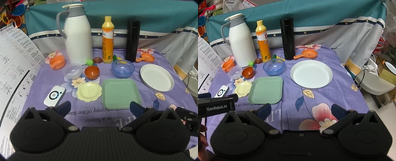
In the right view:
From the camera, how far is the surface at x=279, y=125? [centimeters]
It's about 26.6 centimeters away.
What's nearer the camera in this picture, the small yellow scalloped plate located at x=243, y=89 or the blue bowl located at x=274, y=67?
The small yellow scalloped plate is nearer.
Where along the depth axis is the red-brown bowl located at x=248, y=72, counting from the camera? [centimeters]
Estimated at 42.9 centimeters.
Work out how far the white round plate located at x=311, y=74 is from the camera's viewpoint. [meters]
Looks like 0.424 meters.
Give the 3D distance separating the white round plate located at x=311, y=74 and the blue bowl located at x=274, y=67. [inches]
That's roughly 7.8 inches.
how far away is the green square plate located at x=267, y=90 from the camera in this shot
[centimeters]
The camera is 37.0 centimeters from the green square plate located at x=267, y=90.
